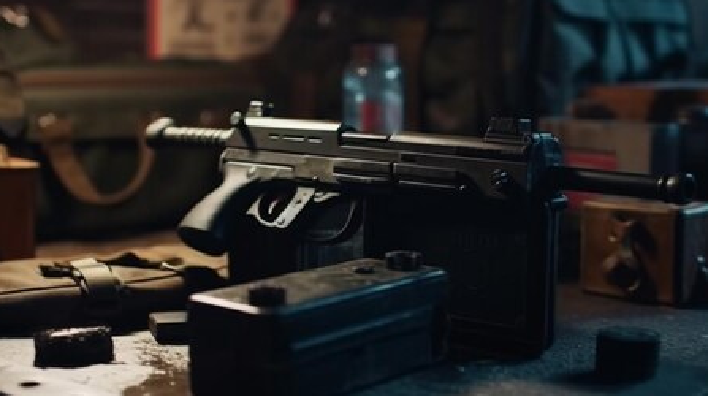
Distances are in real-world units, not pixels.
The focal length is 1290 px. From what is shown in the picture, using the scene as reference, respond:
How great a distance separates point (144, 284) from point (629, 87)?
87cm

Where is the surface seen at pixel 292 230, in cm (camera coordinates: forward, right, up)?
(145, -7, -4)

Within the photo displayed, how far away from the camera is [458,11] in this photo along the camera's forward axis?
7.17ft

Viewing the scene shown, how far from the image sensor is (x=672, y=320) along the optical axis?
1.49 m

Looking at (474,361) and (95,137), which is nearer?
(474,361)

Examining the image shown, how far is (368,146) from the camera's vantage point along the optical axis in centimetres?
139

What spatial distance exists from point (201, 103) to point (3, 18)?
372mm

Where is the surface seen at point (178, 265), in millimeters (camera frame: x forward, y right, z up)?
(1556, -212, -81)

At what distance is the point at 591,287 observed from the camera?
1.66 meters

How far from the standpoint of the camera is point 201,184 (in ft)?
6.97

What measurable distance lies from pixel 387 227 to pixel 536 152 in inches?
8.1

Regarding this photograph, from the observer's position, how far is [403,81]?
7.38ft

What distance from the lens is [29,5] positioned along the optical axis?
2.53m

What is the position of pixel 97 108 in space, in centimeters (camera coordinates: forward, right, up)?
(201, -40, 14)

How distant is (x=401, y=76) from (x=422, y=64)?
5cm

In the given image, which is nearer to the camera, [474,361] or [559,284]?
[474,361]

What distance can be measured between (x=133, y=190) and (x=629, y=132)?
758 mm

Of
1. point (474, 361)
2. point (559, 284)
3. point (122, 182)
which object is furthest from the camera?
point (122, 182)

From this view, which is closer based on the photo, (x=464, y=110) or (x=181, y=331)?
(x=181, y=331)

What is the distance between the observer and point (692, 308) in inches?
61.5

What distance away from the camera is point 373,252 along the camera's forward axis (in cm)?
140

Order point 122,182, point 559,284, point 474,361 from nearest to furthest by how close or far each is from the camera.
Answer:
point 474,361 < point 559,284 < point 122,182

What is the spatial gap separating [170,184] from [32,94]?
0.88 feet
